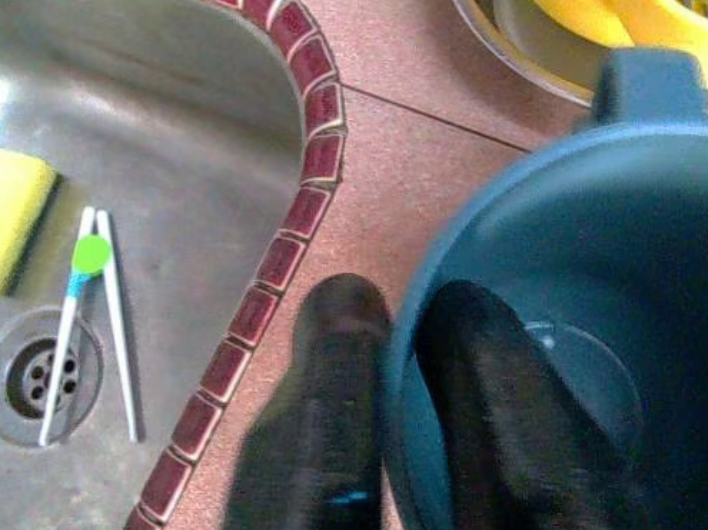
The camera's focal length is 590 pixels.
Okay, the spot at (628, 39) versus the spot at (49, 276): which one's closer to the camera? The spot at (628, 39)
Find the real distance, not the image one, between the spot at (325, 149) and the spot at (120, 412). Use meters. About 0.237 m
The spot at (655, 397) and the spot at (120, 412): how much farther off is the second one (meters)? About 0.229 m
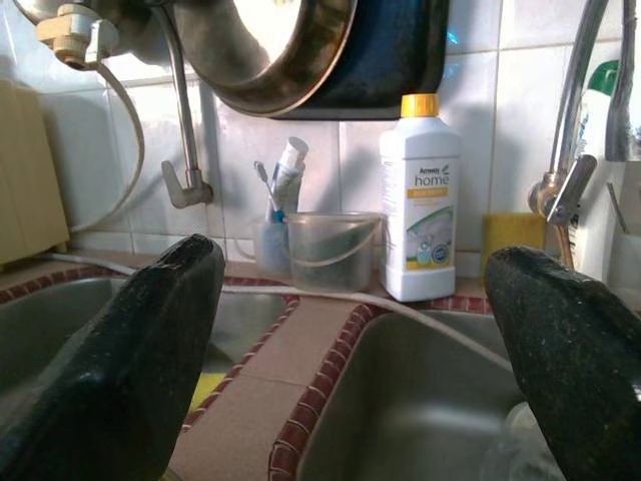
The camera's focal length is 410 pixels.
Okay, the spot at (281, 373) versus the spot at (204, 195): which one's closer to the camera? The spot at (281, 373)
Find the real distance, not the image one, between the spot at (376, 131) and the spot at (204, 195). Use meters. About 0.264 m
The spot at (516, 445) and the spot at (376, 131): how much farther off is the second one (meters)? About 0.119 m
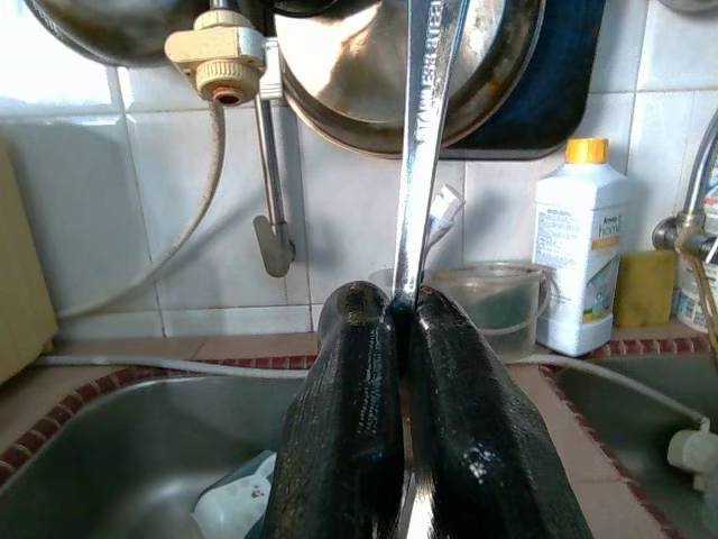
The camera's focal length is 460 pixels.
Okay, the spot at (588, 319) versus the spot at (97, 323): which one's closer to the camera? The spot at (588, 319)
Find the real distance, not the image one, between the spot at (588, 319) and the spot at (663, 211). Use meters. About 0.187 m
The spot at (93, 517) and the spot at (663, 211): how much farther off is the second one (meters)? About 0.099 m
